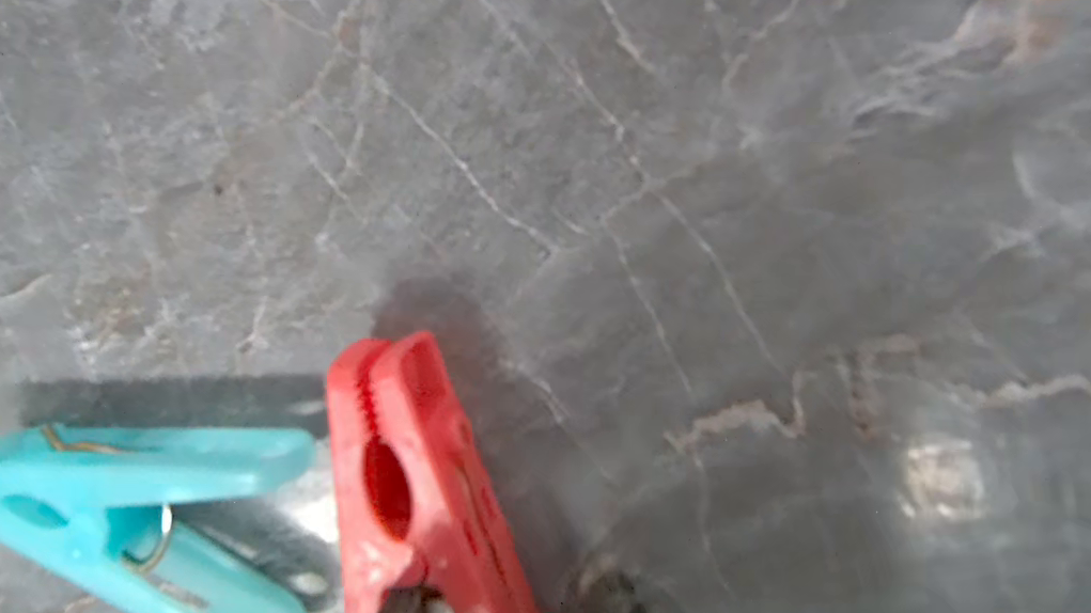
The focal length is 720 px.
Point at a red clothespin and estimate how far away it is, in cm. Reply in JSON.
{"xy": [420, 518], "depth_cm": 8.4}
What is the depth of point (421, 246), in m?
0.093
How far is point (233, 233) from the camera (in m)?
0.100
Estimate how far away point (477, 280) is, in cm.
9.2
